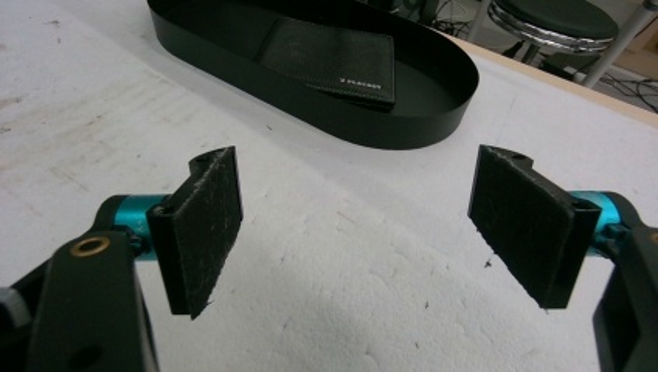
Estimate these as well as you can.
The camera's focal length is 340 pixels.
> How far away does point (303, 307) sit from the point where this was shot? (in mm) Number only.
155
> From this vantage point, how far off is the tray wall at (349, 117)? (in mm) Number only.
220
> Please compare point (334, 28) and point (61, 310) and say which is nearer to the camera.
point (61, 310)
